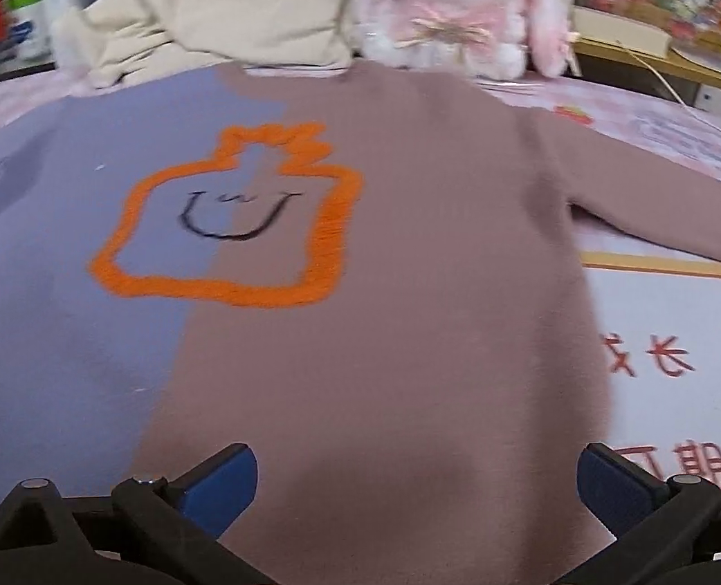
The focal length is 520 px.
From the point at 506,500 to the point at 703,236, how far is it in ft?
0.81

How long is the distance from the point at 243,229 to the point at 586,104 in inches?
14.35

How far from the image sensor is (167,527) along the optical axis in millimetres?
72

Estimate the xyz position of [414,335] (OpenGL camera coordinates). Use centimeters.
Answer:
(2.3, -1.8, -22.2)

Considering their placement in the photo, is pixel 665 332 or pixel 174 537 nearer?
pixel 174 537

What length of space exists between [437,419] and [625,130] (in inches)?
14.35

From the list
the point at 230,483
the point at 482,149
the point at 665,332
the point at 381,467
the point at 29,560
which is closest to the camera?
the point at 29,560

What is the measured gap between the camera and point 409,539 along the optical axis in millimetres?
159

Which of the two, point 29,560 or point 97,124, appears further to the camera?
point 97,124

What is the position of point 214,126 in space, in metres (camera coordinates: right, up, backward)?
(-0.111, 0.124, -0.362)

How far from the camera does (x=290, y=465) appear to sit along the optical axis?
0.18 metres

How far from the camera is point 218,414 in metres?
0.19

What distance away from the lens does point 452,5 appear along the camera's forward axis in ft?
1.35

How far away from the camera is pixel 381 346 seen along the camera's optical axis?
0.713 ft

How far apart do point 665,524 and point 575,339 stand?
16.0 centimetres

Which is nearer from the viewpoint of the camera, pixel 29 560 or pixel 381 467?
pixel 29 560

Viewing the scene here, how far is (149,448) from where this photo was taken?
0.18 metres

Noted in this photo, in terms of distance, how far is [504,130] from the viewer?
364mm

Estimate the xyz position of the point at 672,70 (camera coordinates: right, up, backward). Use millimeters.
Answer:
(356, 270, -485)

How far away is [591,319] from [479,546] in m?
0.12

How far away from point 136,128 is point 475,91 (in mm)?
273

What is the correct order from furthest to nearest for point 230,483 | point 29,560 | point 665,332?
point 665,332 > point 230,483 > point 29,560

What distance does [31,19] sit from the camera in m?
0.53
